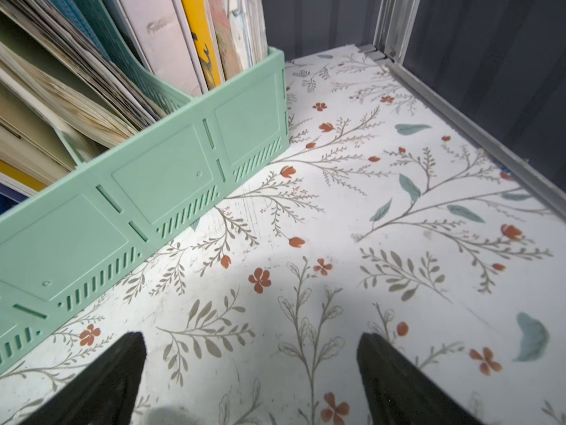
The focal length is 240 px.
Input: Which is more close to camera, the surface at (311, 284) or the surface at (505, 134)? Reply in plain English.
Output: It's the surface at (311, 284).
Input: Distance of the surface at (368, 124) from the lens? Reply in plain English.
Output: It's about 0.272 m away.
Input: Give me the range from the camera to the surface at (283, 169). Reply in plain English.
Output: Approximately 0.241 m.
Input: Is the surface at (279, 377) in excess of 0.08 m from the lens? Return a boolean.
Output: true
